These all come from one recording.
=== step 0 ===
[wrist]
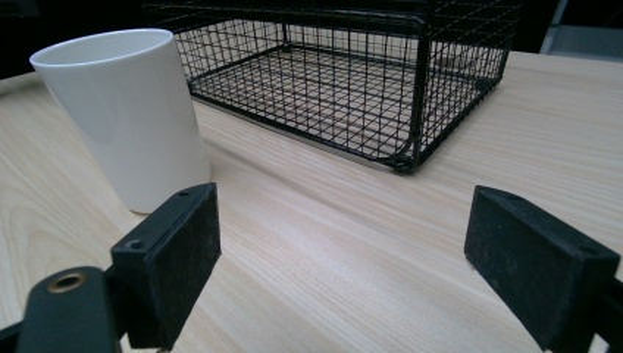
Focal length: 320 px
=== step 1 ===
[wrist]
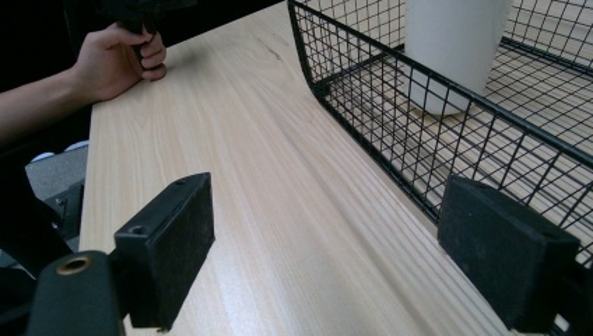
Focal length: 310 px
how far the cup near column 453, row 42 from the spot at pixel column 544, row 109 approximately 4.5 in
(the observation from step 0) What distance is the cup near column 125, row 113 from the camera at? approximately 6.6 in
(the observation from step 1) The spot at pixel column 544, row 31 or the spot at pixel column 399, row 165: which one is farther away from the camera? the spot at pixel column 544, row 31
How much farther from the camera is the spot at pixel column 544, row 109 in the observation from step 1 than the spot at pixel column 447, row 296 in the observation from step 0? 3.8 in
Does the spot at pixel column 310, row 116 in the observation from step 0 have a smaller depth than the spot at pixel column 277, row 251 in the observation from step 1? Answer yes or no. no
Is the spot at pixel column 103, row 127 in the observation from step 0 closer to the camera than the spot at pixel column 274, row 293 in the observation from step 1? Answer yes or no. yes
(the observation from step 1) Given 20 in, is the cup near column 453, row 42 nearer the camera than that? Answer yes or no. yes
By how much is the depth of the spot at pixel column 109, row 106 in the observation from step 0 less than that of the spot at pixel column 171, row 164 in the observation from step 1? 5.8 in
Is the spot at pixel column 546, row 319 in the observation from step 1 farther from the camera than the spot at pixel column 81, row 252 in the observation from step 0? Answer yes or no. no
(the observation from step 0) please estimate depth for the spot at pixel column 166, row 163 approximately 7.7 in
